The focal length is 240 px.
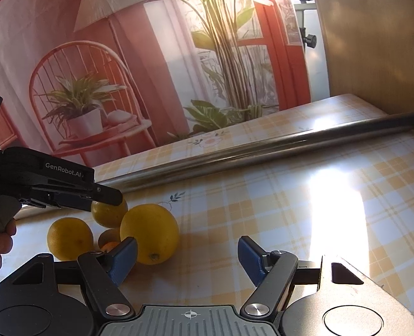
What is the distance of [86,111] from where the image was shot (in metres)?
0.69

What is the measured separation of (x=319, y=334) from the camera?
1.74 inches

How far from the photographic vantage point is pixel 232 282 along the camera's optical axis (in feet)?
0.58

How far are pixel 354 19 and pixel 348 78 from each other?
0.456 ft

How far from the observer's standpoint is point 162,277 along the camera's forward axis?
0.652 feet

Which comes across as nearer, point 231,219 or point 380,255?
point 380,255

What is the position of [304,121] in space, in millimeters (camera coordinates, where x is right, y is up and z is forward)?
(164, 79, 373)

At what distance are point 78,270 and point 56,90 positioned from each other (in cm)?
78.6

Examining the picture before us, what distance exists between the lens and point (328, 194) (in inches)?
8.86

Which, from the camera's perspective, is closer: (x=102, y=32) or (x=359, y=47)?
(x=359, y=47)

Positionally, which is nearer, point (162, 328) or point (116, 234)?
point (162, 328)

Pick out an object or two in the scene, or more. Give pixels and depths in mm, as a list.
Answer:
- big lemon (149,237): 188 mm

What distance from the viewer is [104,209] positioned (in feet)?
0.84

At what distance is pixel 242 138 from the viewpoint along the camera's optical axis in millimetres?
379

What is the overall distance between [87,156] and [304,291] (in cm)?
83.6

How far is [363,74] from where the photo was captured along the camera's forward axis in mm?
393

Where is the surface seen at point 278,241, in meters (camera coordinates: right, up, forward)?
(0.065, -0.065, 0.199)

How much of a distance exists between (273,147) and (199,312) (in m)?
0.26
